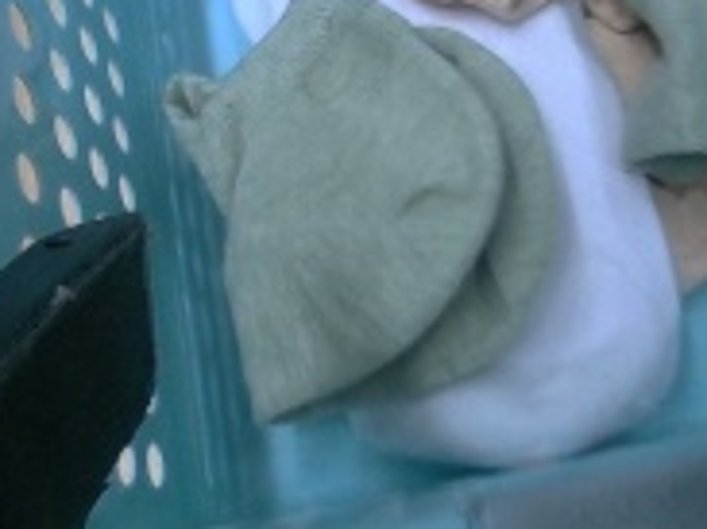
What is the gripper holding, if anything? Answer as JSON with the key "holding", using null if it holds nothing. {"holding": null}
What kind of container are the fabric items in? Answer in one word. Basket
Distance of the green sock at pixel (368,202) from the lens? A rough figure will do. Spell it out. Six inches.
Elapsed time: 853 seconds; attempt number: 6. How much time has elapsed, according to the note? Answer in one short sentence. The elapsed time is 853 seconds.
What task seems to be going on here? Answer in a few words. Picking up or sorting socks
